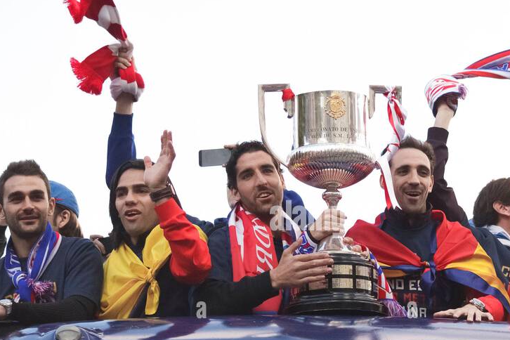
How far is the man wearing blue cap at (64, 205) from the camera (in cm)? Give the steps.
Opposite edges: (60, 183), (68, 236)
Actual span ≈ 30.2 cm
Apparent span = sqrt((68 - 60)^2 + (236 - 183)^2) = 54 px
Focal length ≈ 1320 px
Depth = focal length * actual span / apparent span = 1320 * 30.2 / 54 = 738.2 cm
